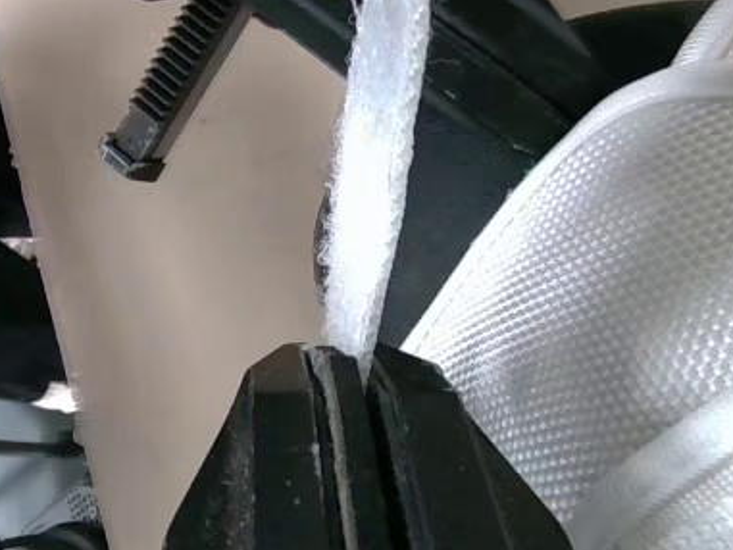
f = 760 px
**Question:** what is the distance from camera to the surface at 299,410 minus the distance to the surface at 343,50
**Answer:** About -5cm.

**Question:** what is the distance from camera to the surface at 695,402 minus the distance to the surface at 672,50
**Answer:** About -3cm.

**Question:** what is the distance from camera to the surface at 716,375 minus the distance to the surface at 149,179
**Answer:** About -7cm.

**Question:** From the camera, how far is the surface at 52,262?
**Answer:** About 24cm.

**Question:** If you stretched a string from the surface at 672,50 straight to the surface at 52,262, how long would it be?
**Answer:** About 20cm.

